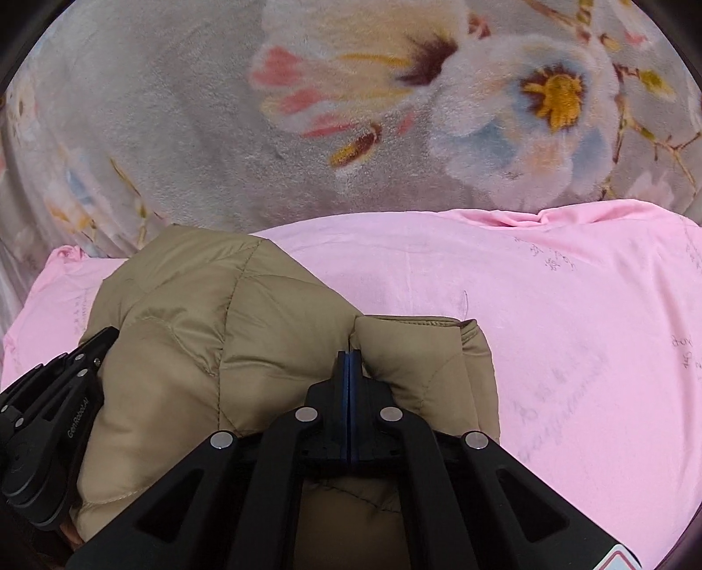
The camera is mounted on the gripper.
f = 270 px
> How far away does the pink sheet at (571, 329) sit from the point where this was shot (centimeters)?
roughly 13.7cm
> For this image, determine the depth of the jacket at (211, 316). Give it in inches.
roughly 4.1in
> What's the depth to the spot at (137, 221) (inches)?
roughly 10.8in
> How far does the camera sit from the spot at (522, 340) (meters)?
roughly 0.140m
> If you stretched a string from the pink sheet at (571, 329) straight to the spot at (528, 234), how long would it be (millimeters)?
roughly 106mm
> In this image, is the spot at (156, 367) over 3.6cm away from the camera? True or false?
true
